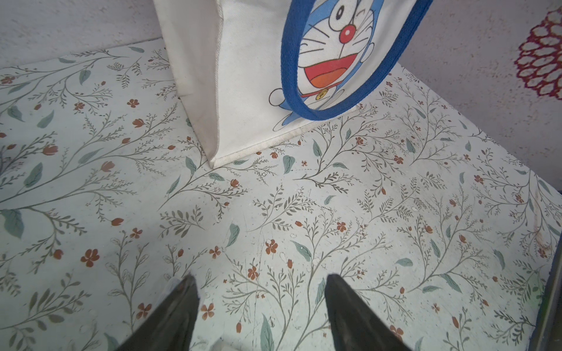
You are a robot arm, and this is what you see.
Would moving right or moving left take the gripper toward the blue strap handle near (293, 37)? Right
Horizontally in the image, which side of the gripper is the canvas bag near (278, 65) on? Right
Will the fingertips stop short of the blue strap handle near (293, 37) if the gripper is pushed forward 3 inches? Yes
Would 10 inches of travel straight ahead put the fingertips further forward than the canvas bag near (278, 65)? Yes
